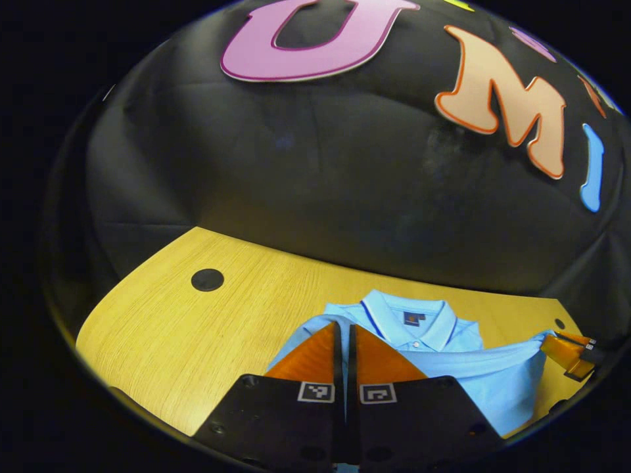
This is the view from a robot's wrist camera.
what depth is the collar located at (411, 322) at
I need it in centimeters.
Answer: 23.5 cm
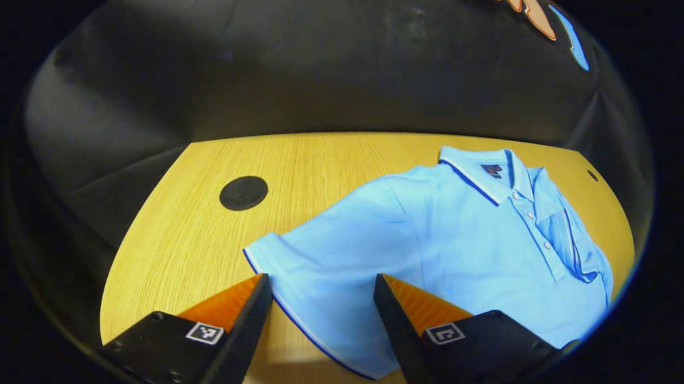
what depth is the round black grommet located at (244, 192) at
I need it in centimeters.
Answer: 21.9 cm
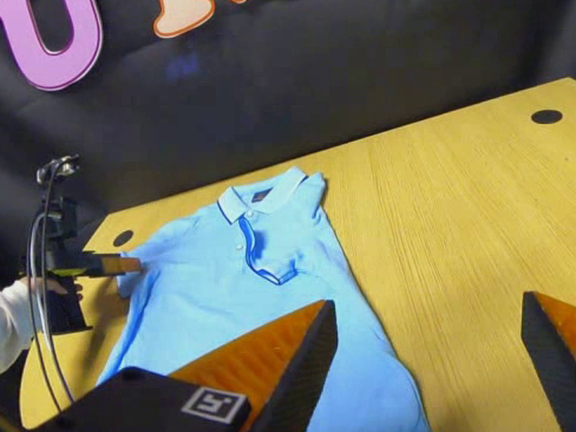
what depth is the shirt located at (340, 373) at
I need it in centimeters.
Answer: 31.2 cm
